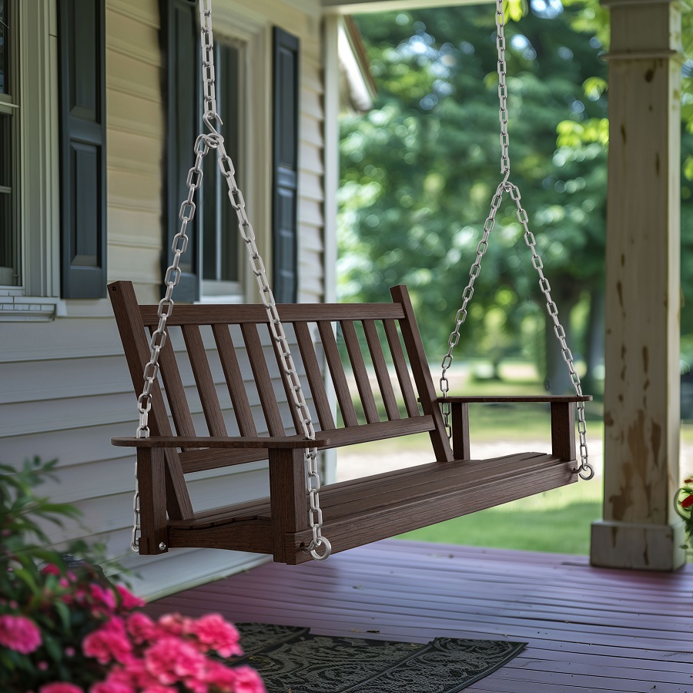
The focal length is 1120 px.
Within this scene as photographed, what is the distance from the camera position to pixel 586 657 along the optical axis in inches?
135

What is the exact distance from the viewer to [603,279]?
1365 centimetres

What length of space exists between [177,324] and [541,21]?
1203cm

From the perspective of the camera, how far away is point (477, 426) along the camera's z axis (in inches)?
546

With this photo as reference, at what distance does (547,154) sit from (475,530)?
20.7 ft

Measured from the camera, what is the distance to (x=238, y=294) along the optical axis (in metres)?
4.96

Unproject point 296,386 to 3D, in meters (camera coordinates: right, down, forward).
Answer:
(-0.11, 0.09, 2.49)

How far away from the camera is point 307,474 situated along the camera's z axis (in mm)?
2494

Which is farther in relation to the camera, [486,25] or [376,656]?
[486,25]

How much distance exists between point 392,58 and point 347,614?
12363mm

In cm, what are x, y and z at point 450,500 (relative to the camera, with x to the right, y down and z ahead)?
(28, 41, 300)

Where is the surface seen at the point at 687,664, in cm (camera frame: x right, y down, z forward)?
(102, 95, 335)

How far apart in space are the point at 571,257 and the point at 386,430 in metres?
10.1

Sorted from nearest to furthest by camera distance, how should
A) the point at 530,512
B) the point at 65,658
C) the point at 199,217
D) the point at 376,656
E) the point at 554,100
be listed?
the point at 65,658 → the point at 376,656 → the point at 199,217 → the point at 530,512 → the point at 554,100

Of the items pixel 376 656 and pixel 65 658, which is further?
pixel 376 656

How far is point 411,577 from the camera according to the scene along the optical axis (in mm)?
4551

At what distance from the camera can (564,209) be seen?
516 inches

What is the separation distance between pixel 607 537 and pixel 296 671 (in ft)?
6.08

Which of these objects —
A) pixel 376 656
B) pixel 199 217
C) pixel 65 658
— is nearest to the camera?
pixel 65 658

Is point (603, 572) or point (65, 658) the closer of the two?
point (65, 658)

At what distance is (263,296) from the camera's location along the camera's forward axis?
2.57 metres

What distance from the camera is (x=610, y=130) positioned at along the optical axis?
458 centimetres

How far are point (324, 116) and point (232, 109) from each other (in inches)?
29.4
